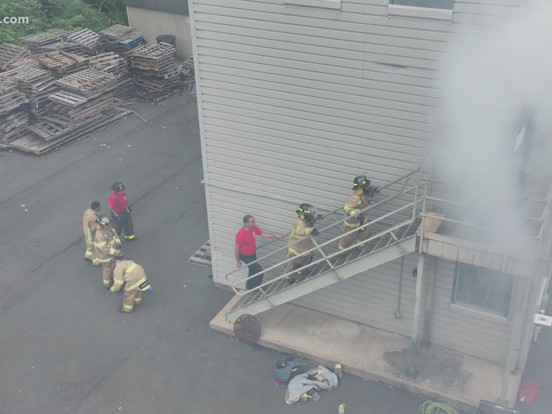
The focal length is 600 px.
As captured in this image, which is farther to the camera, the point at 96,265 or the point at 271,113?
the point at 96,265

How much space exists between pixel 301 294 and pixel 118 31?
15.3 metres

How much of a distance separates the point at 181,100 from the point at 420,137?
1357cm

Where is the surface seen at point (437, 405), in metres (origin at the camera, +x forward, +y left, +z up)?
(8.88, -2.44, -2.99)

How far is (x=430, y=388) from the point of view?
909cm

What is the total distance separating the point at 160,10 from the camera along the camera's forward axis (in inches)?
884

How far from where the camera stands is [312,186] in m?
9.80

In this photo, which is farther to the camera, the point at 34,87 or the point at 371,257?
the point at 34,87

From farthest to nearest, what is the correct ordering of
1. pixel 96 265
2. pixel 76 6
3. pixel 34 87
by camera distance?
1. pixel 76 6
2. pixel 34 87
3. pixel 96 265

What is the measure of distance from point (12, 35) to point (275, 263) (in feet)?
53.6

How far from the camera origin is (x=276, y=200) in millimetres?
10285

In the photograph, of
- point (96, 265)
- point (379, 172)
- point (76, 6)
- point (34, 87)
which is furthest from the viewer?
point (76, 6)

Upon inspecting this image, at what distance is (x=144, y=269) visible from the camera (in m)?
12.6

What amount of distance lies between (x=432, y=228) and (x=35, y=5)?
70.5ft

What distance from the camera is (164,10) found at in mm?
22359

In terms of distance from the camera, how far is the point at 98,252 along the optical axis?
11.6m

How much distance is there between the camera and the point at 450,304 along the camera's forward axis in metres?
9.44

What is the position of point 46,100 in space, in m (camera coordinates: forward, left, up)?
(17.52, 6.53, 3.05)

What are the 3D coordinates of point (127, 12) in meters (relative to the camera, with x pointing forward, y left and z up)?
(24.38, 5.95, 7.80)

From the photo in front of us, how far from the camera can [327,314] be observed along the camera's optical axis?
10.9 m

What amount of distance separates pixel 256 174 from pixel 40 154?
9.20 metres

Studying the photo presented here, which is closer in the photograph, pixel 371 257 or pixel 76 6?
pixel 371 257

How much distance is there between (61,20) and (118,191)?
1435 cm
